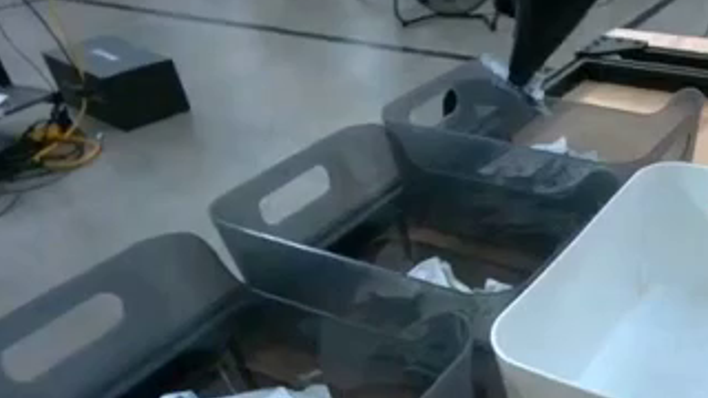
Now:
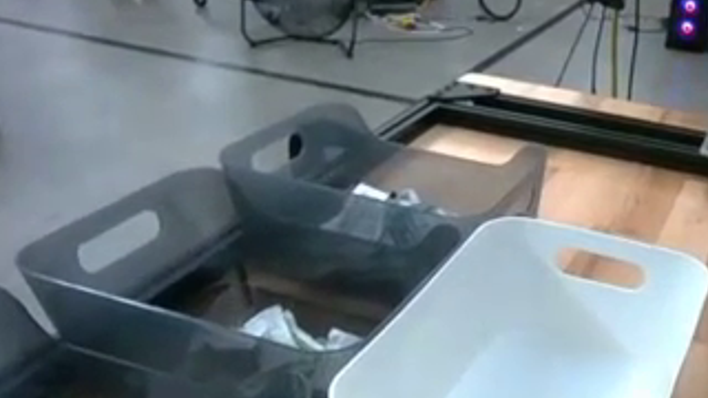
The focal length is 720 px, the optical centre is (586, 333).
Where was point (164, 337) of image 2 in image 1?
[337, 283]
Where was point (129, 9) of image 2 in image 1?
out of view
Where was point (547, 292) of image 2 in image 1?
[705, 240]
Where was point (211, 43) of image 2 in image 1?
[368, 25]
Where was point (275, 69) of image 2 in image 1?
[425, 46]
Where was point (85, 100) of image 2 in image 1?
[260, 85]
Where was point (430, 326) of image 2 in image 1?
[586, 273]
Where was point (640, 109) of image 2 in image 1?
out of view
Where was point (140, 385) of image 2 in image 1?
[312, 334]
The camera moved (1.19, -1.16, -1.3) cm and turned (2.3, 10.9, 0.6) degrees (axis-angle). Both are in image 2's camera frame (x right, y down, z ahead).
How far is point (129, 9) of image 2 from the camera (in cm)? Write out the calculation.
Same point in image 1: out of view, so can't triangulate
Depth ~ 393.5 cm
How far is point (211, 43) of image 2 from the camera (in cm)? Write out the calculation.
Same point in image 1: (368, 25)
Lens distortion: small
With the camera's turn undone = (368, 25) rotated by (-2.3, -10.9, -0.6) degrees = (209, 39)
Parallax in y = 39 - 43 = -4 px, too small to triangulate
Depth ~ 360.8 cm
